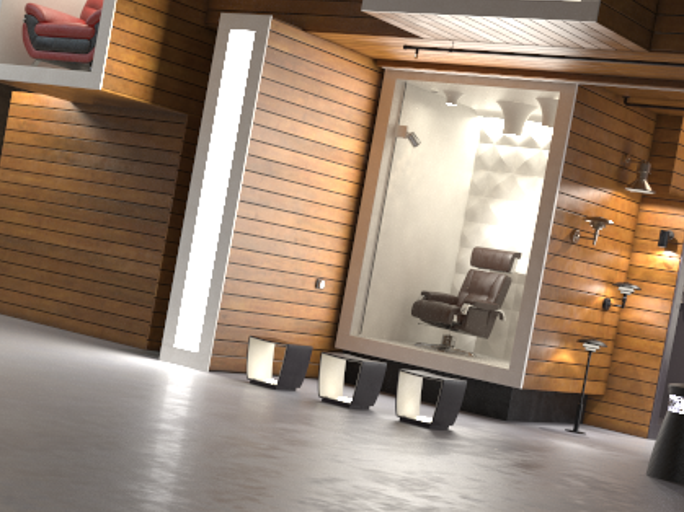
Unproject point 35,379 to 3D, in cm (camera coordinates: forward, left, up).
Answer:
(945, 202, -81)

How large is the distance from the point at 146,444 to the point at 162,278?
6.08 meters

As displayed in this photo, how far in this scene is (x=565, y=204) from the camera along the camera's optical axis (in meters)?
12.7

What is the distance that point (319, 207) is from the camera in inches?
522

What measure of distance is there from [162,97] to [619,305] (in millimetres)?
4652

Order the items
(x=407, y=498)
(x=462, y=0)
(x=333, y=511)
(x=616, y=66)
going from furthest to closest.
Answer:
(x=616, y=66), (x=462, y=0), (x=407, y=498), (x=333, y=511)

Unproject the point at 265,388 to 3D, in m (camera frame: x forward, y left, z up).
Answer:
(11.71, 0.62, -1.08)

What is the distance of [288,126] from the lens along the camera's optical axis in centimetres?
1273

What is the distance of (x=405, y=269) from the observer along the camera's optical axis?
14252 millimetres

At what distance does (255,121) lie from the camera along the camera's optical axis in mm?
12363

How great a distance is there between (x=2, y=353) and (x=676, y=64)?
17.9 ft

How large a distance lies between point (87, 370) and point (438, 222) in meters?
5.07

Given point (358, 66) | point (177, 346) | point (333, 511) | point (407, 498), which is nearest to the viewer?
point (333, 511)

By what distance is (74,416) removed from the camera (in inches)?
315

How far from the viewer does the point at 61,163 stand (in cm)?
1435

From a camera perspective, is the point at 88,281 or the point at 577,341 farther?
the point at 88,281

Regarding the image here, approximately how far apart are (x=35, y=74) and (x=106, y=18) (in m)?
0.95

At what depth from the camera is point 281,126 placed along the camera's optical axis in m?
12.7

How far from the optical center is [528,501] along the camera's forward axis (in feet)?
26.0

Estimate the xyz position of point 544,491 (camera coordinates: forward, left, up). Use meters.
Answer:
(8.46, -1.18, -1.38)

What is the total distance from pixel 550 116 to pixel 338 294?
2.57 metres

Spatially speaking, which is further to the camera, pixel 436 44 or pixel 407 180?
pixel 407 180

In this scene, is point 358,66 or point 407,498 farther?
point 358,66
